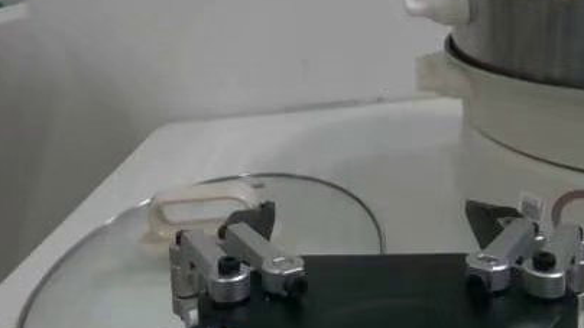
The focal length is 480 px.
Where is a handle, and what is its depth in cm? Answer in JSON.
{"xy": [221, 194], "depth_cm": 37.4}
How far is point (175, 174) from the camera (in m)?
0.570
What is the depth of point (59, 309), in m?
0.366
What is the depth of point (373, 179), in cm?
50.5
